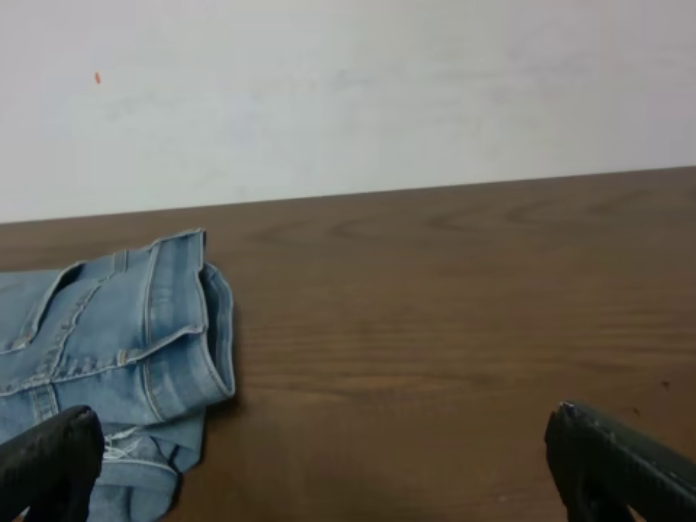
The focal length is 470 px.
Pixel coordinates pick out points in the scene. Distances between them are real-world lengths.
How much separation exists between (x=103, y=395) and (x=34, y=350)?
0.204ft

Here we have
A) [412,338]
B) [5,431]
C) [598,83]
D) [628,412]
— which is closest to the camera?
[5,431]

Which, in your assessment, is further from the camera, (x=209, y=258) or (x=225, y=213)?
(x=225, y=213)

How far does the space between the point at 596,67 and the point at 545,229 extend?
8.43 inches

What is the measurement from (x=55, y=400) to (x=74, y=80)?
404 mm

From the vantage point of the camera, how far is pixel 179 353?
0.860 feet

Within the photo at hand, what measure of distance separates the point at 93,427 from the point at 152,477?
195 millimetres

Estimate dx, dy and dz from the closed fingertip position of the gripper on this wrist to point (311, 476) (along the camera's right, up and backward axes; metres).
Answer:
(-0.016, -0.091, -0.175)

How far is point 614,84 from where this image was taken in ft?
1.88

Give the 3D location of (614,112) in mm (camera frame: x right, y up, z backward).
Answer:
(326, 183, -591)

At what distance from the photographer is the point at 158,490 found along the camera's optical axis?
0.26 metres

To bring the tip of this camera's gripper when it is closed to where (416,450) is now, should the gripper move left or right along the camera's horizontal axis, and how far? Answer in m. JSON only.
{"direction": "right", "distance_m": 0.047}

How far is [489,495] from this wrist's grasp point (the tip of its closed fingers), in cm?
20.7

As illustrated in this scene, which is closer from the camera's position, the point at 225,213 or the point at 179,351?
the point at 179,351

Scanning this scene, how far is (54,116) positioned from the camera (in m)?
0.52

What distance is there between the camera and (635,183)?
0.61 metres

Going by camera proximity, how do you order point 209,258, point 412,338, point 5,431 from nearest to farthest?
point 5,431 → point 412,338 → point 209,258

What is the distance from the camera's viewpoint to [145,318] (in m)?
0.28

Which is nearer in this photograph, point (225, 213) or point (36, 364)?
point (36, 364)

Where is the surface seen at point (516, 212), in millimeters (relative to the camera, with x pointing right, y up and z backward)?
(195, 56, -555)

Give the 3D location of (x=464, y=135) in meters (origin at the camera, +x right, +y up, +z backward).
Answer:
(0.142, 0.153, -0.583)

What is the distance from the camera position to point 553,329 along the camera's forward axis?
37.7 cm

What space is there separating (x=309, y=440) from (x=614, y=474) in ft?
0.78

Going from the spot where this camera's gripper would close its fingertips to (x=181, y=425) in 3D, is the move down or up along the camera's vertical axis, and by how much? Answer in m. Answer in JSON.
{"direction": "down", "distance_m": 0.064}

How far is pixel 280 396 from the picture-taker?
0.32 meters

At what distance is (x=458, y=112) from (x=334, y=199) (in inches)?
7.18

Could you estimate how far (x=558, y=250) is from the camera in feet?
1.57
